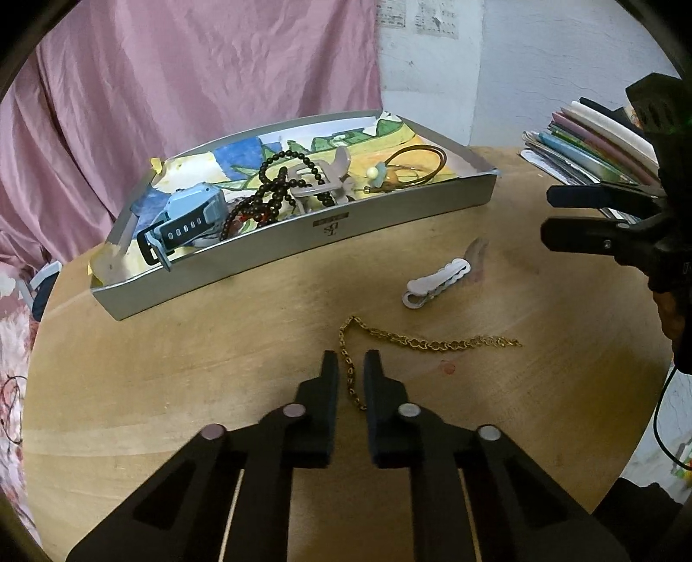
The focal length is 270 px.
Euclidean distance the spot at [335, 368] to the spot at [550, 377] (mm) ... 126
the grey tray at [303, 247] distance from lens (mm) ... 178
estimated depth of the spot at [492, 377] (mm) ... 121
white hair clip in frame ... yes
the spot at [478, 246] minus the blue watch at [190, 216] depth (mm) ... 32
